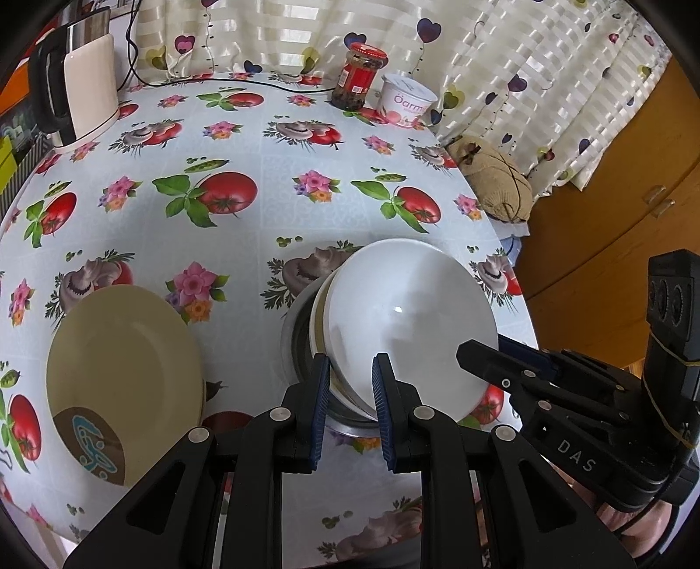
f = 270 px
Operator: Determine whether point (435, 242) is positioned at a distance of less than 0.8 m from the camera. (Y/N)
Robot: Y
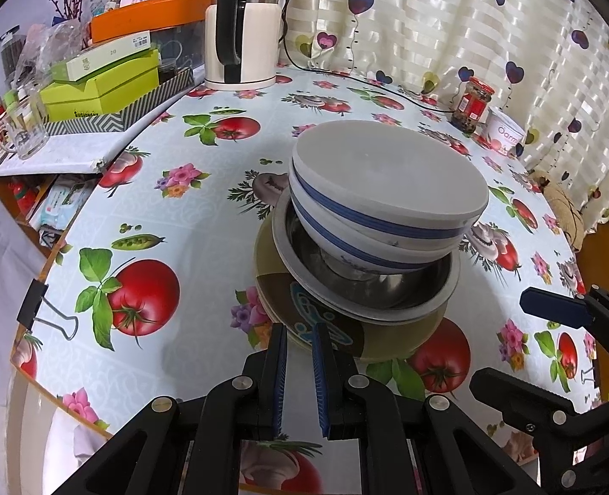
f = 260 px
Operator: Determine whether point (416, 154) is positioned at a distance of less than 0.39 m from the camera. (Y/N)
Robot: Y
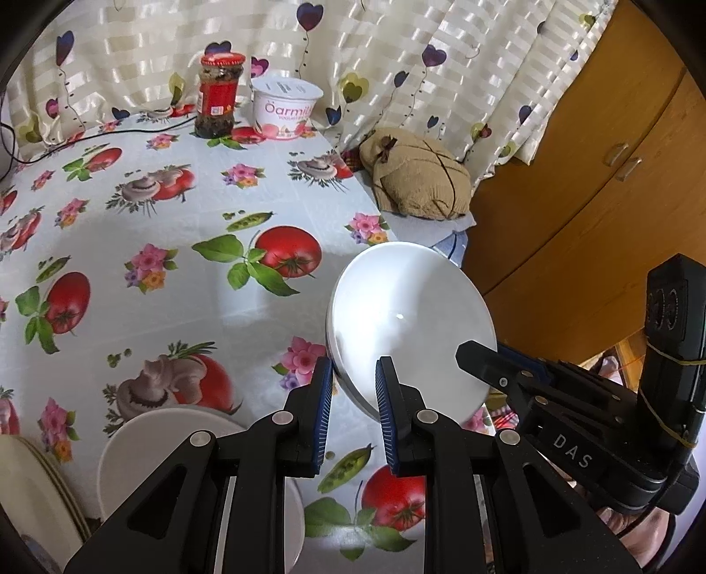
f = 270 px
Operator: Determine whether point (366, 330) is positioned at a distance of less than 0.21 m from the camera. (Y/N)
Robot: Y
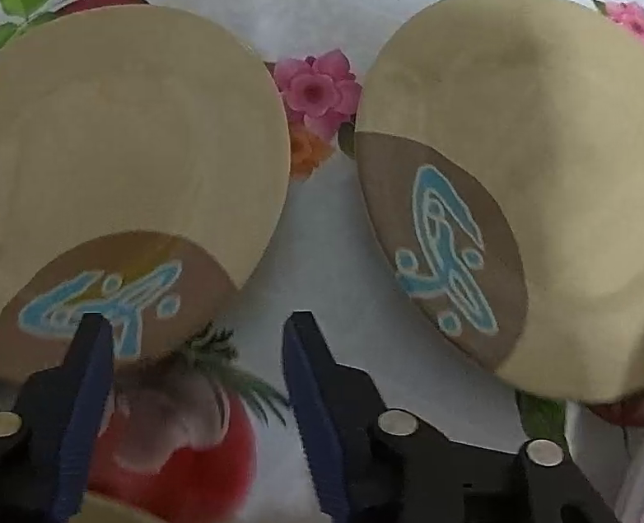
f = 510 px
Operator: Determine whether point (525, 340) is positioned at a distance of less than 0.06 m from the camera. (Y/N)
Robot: N
